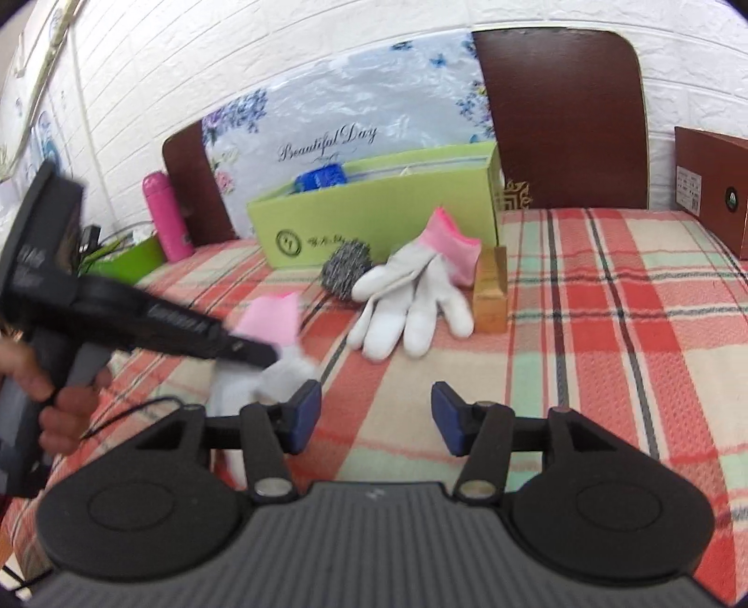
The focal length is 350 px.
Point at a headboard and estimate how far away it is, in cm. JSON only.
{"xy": [564, 91], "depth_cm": 31.4}
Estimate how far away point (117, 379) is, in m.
0.290
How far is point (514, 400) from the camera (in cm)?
17.7
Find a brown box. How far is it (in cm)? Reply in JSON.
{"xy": [489, 292], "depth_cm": 22.1}
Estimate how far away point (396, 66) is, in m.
0.371
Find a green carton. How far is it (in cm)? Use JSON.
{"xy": [388, 199], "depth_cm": 31.1}
